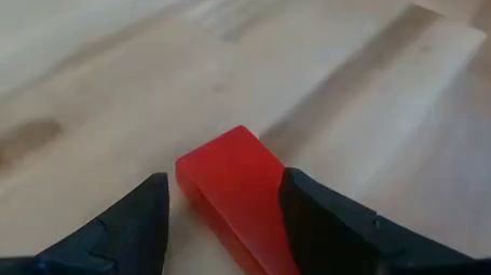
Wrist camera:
[request] Sideways distance, fingertips to the bar at column 244, row 206?
[reply] Right by 0.3 centimetres
[request] Along the gripper frame's vertical axis, how far is the bar at column 244, row 206 from where the gripper points?
[reply] Down by 0.2 centimetres
